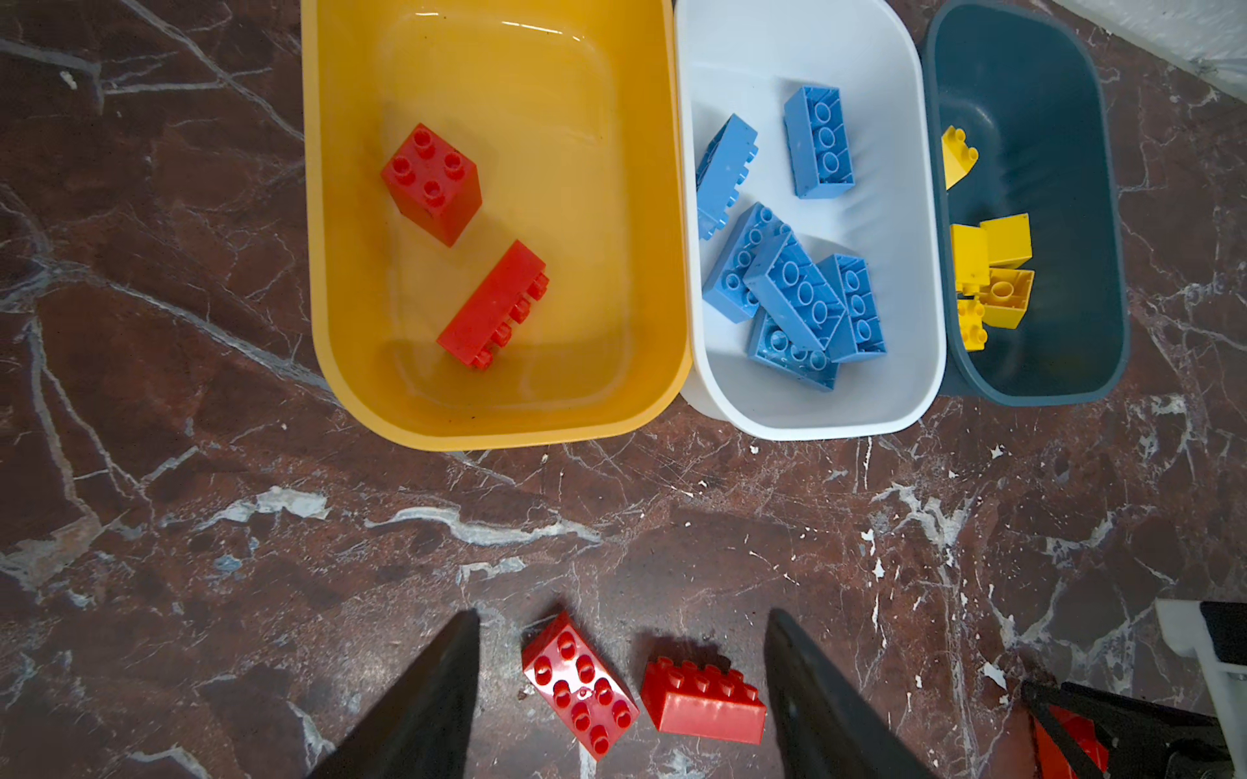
[request] the blue lego at <812, 109>, width
Reply in plain English.
[reply] The width across the blue lego at <812, 109> works out to 0.040 m.
[request] Depth to the short red lego at <591, 702>, please. Reply in plain English.
[reply] Along the camera's viewing axis, the short red lego at <591, 702> is 0.234 m out.
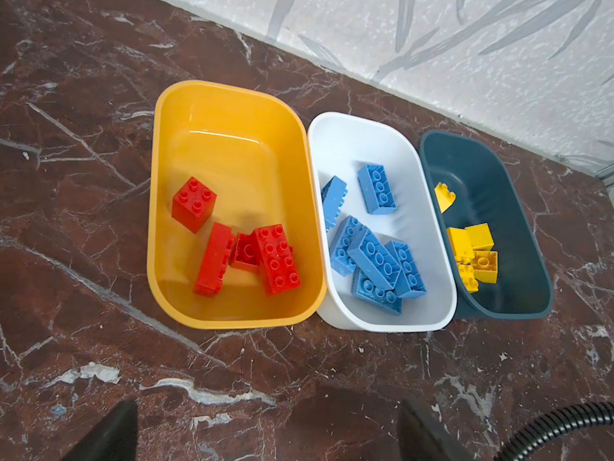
[request] Depth to the shallow yellow plastic tub at <229, 136>, please. Reply in plain English.
[reply] Along the camera's viewing axis, the shallow yellow plastic tub at <229, 136> is 0.403 m out.
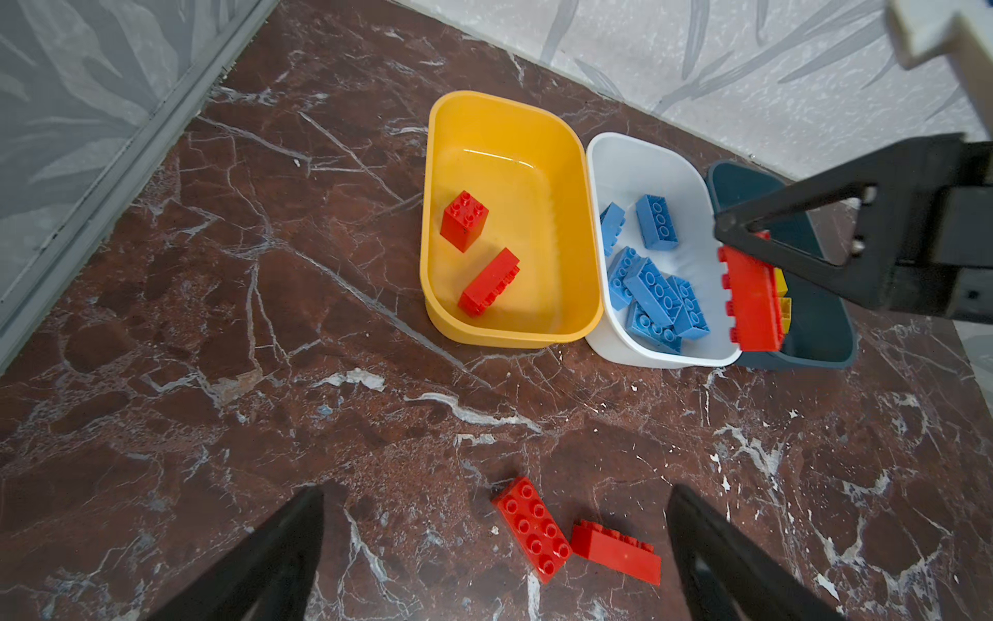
[request] Depth to the blue lego at <660, 238>, please. Reply in plain English.
[reply] Along the camera's viewing axis, the blue lego at <660, 238> is 0.424 m out.
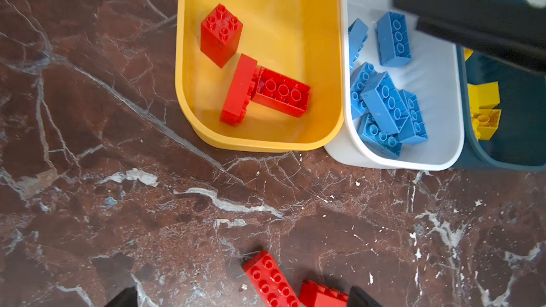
[request] Depth to the short red lego at <267, 278>, please. Reply in plain English.
[reply] Along the camera's viewing axis, the short red lego at <267, 278> is 0.223 m out.
